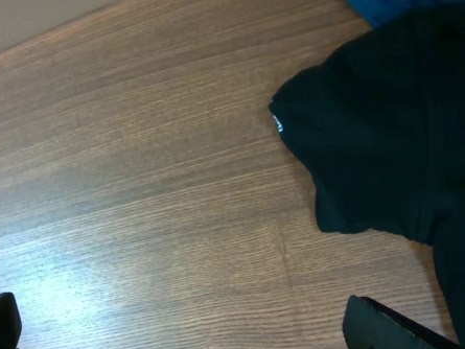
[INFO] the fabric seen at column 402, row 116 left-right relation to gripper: right
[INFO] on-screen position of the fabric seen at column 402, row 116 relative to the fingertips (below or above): above
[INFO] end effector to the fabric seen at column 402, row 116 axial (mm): 186
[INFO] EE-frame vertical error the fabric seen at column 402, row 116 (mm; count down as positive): -13
